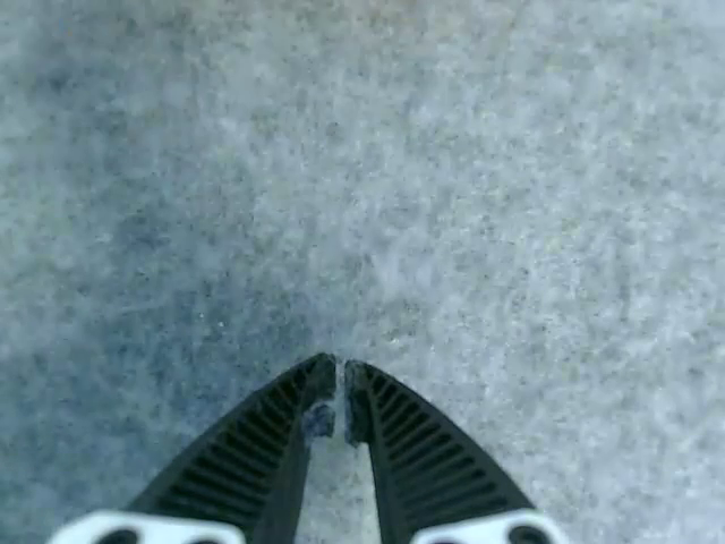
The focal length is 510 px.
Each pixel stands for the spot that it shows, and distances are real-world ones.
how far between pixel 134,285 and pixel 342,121 Roughly 2.8 inches.
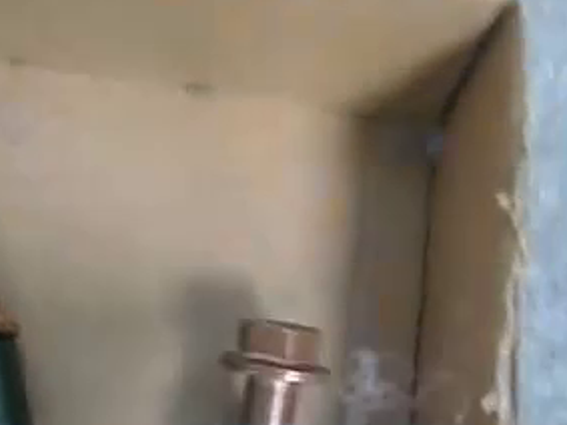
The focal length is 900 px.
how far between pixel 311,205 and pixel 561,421 Roughly 2.8 inches.
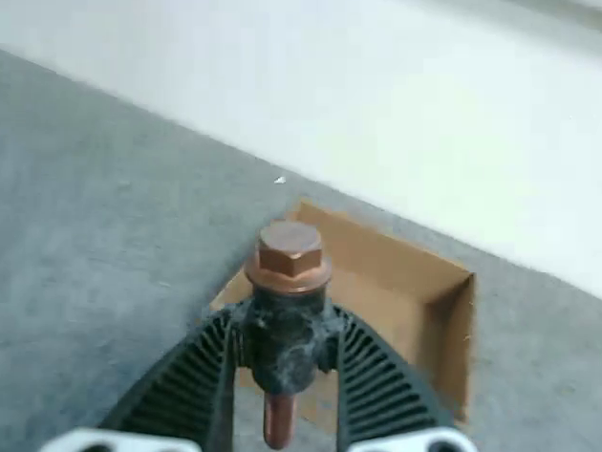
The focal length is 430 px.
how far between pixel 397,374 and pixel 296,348 Roughly 0.9 inches.
